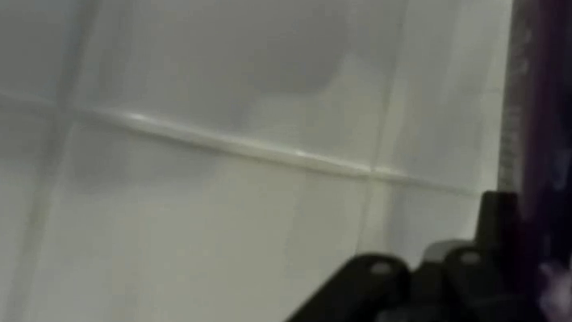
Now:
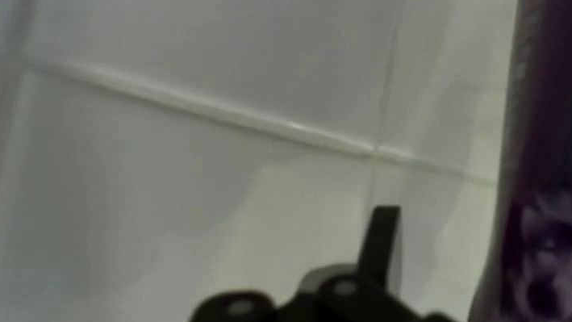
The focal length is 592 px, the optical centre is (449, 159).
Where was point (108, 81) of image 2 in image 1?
[138, 123]
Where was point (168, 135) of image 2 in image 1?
[187, 168]
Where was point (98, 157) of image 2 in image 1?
[129, 189]
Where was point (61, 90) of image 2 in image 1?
[99, 134]
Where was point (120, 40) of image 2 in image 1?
[149, 89]
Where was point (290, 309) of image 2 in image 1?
on the gripper
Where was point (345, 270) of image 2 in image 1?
on the gripper
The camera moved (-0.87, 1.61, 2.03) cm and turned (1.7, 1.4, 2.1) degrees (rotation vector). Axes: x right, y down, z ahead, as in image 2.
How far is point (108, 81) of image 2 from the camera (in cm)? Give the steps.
Match in image 1: (138, 123)
Lens distortion: small
With the camera's turn undone = (138, 123) rotated by (-1.7, -1.4, -2.1) degrees = (119, 152)
Parallax in y = 152 - 81 = 71 px
Pixels from centre = 152 - 159 = -7 px
Depth = (focal length * move down - pixels from centre * move ahead) / parallax = (592 * 1.61 - (-7) * 2.03) / 71 = (953.12 - (-14.21)) / 71 = 967.33 / 71 = 13.6 cm
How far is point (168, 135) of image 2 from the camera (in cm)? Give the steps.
Match in image 1: (187, 168)
Lens distortion: small
With the camera's turn undone = (187, 168) rotated by (-1.7, -1.4, -2.1) degrees = (170, 196)
Parallax in y = 196 - 135 = 61 px
Pixels from centre = 196 - 159 = 37 px
Depth = (focal length * move down - pixels from centre * move ahead) / parallax = (592 * 1.61 - 37 * 2.03) / 61 = (953.12 - 75.11) / 61 = 878.01 / 61 = 14.4 cm
